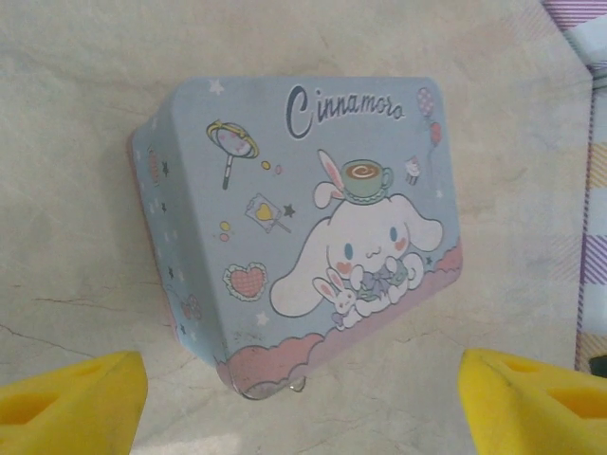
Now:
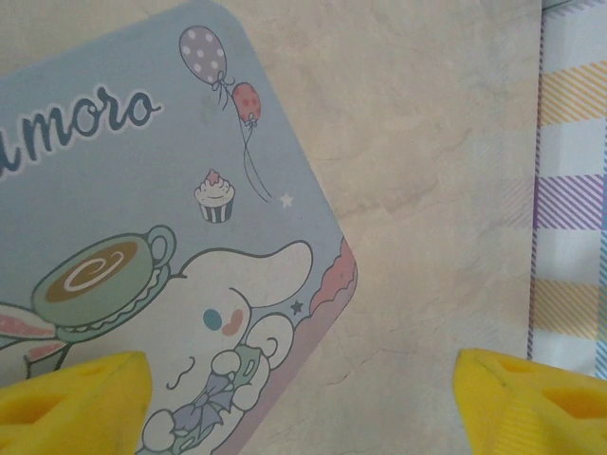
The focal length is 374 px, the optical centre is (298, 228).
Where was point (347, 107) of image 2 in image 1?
hidden
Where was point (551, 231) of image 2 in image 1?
[598, 287]
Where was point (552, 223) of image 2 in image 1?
[600, 279]
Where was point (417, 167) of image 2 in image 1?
[479, 186]
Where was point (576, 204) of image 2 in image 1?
out of view
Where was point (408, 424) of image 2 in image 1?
[455, 412]
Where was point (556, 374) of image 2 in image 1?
on the gripper
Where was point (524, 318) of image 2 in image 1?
[569, 364]
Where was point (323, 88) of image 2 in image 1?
hidden
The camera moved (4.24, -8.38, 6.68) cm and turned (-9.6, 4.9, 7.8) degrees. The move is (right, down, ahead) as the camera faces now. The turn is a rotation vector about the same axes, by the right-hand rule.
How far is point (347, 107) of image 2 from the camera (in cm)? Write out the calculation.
In image 1: hidden, so can't triangulate
Depth by eye ≈ 27.3 cm
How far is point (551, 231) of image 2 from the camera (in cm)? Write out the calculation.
In image 1: (598, 287)
Lens distortion: small
Corrected for the turn = (598, 287) rotated by (9.6, -4.9, -7.8) degrees = (549, 186)
Parallax in y = 186 - 231 = -45 px
Pixels from centre = 186 - 228 = -42 px
Depth = (focal length × move down - pixels from centre × move ahead) / parallax = (374 × (-8.38) - (-42) × 6.68) / (-45) = (-3134.12 - (-280.56)) / (-45) = -2853.56 / (-45) = 63.4 cm
